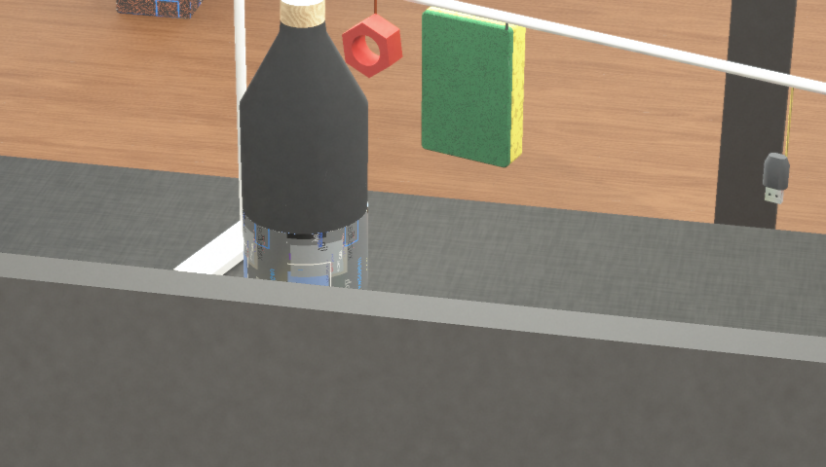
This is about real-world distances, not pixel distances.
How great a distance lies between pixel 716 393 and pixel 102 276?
256 mm

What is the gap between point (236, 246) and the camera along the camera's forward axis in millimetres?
1872

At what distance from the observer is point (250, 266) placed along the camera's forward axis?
1.62 metres

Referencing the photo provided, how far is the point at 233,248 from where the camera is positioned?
1.87 metres

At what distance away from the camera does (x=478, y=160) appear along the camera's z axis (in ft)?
5.73

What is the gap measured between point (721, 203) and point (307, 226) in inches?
60.34

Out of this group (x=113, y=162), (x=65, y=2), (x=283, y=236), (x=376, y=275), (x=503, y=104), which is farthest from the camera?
(x=65, y=2)

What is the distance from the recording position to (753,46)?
9.619ft

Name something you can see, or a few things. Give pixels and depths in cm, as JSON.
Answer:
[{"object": "sponge", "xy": [471, 87], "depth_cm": 172.3}, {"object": "bottle", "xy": [305, 160], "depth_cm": 156.1}]

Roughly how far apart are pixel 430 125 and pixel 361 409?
814 mm

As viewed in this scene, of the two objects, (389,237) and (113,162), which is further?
(113,162)

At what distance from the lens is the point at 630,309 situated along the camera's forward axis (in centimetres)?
181.2

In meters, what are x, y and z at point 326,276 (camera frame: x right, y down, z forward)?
(-0.060, 0.030, 1.607)

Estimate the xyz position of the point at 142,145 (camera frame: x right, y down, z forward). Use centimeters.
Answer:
(-42.3, -13.8, 363.9)

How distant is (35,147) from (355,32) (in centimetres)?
197.3

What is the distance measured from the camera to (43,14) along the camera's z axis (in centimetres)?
410.3

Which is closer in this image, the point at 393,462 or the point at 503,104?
the point at 393,462

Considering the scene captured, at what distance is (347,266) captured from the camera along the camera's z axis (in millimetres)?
1613
